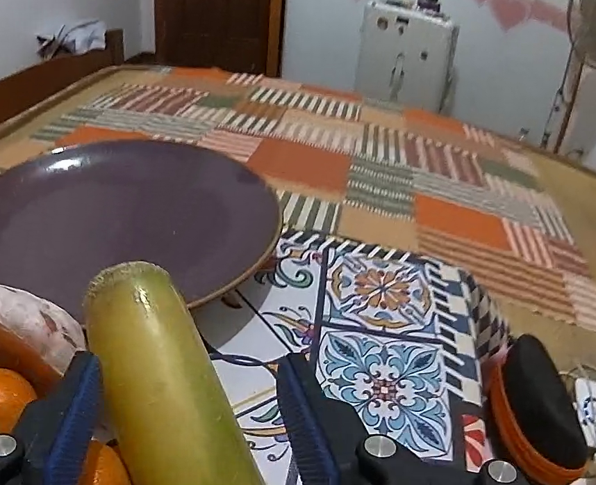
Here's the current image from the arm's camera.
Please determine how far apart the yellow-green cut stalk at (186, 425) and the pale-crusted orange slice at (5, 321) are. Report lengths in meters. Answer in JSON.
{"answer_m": 0.074}
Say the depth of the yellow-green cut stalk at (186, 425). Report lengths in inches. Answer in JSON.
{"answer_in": 4.3}
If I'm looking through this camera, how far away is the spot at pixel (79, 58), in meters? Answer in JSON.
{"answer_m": 1.059}
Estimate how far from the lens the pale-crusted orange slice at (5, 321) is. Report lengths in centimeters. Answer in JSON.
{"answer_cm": 12.0}
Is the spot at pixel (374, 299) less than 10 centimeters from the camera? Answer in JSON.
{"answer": false}
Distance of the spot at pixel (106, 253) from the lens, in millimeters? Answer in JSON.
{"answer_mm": 224}
